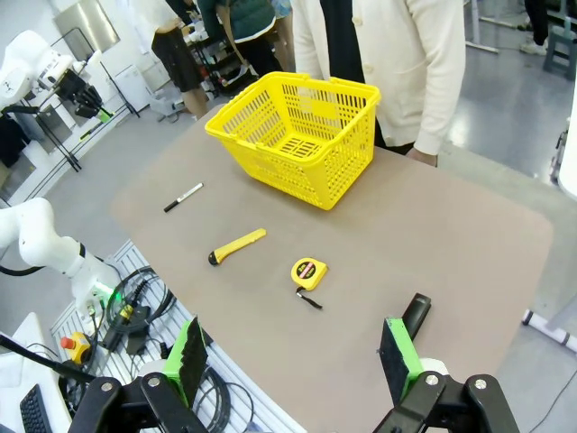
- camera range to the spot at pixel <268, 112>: 85.3 centimeters.
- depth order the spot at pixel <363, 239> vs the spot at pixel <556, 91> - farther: The spot at pixel <556, 91>.
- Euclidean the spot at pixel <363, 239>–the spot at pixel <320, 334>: 21.0 centimeters.
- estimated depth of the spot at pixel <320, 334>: 56.0 centimeters.
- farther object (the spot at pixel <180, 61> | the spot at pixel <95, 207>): The spot at pixel <95, 207>.
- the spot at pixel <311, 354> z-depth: 54.1 centimeters.
